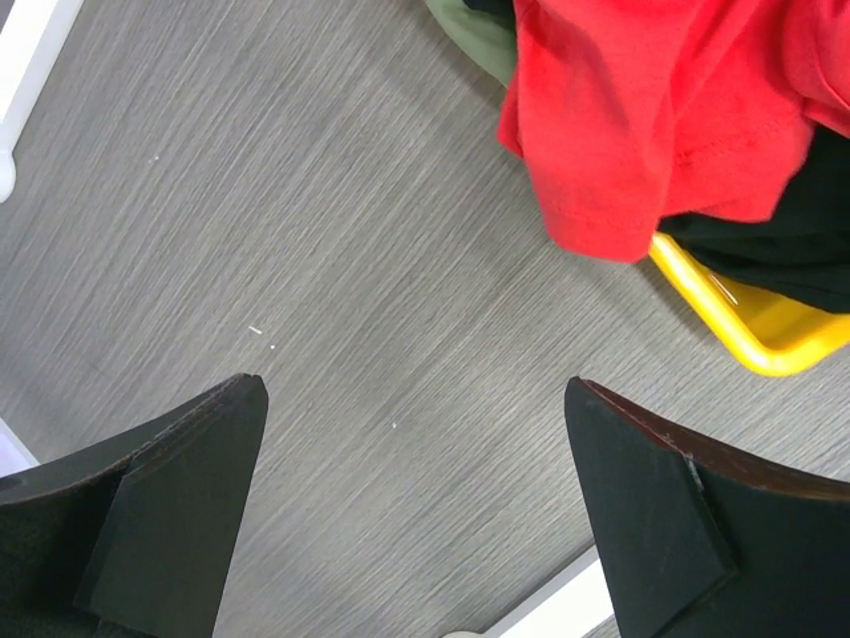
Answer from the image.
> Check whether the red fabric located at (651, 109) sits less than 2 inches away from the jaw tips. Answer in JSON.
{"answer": false}
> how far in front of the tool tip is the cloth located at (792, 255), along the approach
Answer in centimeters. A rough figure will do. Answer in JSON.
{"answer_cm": 6}
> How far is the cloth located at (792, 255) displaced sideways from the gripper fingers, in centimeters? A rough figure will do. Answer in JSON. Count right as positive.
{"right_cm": 14}
